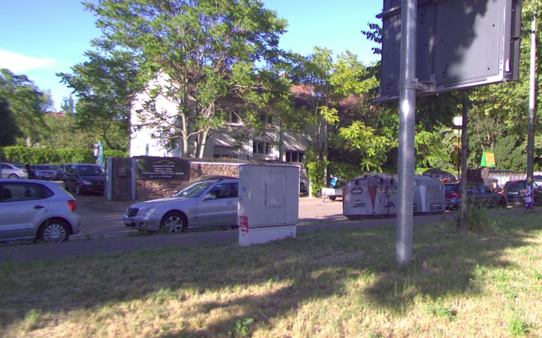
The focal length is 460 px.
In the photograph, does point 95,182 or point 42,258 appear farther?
point 95,182

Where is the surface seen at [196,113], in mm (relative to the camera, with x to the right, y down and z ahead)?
(-4417, -3168, 27830)

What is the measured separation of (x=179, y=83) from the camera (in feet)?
89.0

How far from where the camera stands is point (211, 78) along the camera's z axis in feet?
76.2

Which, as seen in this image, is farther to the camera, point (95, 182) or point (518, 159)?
point (518, 159)

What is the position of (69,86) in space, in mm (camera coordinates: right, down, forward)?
(-10429, -4140, 24861)

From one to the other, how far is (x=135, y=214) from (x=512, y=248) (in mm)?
8687

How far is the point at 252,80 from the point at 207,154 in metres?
8.98

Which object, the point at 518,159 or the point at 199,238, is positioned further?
the point at 518,159

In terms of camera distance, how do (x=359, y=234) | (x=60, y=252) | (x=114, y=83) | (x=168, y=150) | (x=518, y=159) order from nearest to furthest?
(x=60, y=252) → (x=359, y=234) → (x=114, y=83) → (x=168, y=150) → (x=518, y=159)

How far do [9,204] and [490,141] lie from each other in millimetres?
61726

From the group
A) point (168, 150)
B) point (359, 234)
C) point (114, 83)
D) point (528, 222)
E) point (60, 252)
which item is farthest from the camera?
point (168, 150)

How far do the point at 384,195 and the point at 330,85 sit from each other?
70.8 feet

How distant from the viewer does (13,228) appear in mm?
9530

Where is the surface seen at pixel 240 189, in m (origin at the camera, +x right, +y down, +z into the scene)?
(-0.54, 0.36, 8.30)

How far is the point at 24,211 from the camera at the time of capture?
9650mm

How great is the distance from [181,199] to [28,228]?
350 centimetres

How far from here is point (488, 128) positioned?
57374mm

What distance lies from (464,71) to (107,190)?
67.6ft

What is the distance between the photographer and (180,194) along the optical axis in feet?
42.7

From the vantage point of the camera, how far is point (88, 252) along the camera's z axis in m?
8.04

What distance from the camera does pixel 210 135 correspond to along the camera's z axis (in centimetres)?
3259

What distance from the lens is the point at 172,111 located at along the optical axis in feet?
106
